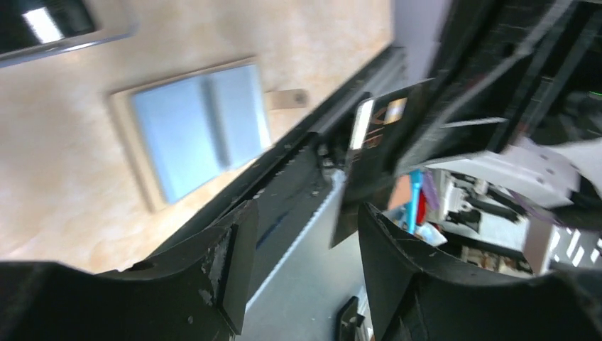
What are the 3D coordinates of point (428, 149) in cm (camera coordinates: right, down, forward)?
(6.6, -1.1, 16.4)

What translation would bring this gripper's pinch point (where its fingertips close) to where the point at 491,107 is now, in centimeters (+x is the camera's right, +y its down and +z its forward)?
(10.8, -5.6, 2.8)

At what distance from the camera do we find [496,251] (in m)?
4.35

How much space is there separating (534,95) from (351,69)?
1.207 feet

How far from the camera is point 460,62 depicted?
160 millimetres

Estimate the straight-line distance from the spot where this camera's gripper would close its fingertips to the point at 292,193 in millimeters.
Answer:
281

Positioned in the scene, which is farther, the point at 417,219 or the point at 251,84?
the point at 417,219

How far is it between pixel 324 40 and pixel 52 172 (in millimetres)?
351

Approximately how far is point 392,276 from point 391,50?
26.69 inches

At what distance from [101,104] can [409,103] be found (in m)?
0.20

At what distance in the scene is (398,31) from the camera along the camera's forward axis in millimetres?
692

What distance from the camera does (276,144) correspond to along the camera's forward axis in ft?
1.27

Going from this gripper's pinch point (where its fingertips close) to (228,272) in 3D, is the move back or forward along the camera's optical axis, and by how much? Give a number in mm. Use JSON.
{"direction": "back", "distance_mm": 55}

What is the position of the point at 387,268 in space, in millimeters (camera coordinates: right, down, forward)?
(25, 30, 93)

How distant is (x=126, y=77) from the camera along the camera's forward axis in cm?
22.4

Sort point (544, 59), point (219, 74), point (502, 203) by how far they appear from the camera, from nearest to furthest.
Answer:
point (544, 59)
point (219, 74)
point (502, 203)

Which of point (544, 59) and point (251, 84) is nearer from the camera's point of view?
point (544, 59)

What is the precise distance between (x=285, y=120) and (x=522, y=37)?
0.28 metres

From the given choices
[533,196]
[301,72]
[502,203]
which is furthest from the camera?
[502,203]

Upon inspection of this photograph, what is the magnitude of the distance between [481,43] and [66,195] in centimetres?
27.0

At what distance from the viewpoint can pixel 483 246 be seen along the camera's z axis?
4.44m

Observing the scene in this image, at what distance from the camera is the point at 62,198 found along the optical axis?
204 millimetres

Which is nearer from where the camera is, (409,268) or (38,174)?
(409,268)

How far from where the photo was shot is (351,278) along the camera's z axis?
684 millimetres

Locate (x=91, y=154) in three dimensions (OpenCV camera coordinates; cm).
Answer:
(-15.1, -1.1, 21.4)

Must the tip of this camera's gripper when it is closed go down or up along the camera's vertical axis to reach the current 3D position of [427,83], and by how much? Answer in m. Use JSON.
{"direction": "up", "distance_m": 0.064}

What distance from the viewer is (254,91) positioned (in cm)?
33.2
